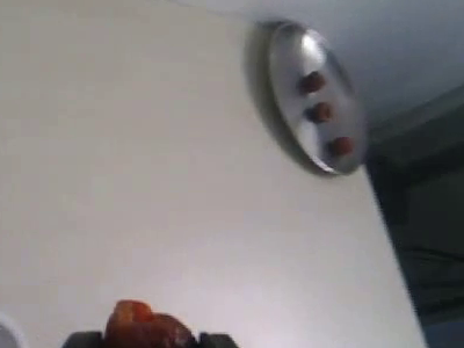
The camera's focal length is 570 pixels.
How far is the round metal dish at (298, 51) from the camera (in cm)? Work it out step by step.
Real span ≈ 20.6 cm
Edge pixels: (278, 24), (351, 170)
Span in pixels = √((351 − 278)² + (170 − 24)²) = 163 px
Distance = focal length × real span ÷ span in pixels = 570 × 20.6 ÷ 163 = 72.0 cm
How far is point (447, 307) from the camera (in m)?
2.207
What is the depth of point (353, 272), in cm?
67.1
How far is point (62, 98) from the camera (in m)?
0.461
